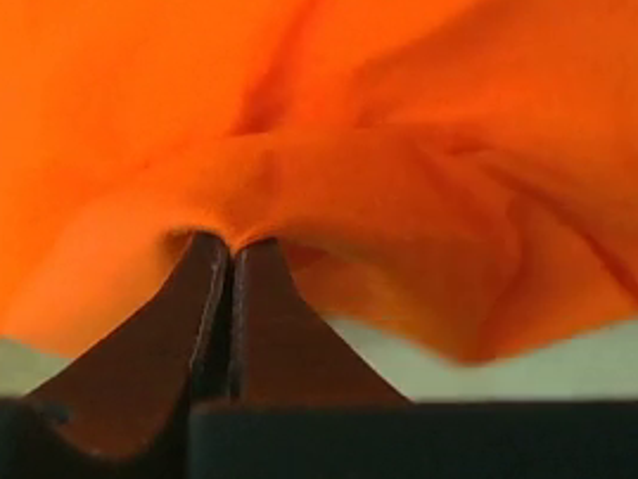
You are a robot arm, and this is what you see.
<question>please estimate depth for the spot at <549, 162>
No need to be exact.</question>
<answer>About 21cm</answer>
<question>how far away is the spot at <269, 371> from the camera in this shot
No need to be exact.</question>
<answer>About 9cm</answer>
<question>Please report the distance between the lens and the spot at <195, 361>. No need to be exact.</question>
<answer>About 9cm</answer>
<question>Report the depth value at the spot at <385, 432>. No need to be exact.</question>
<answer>About 4cm</answer>
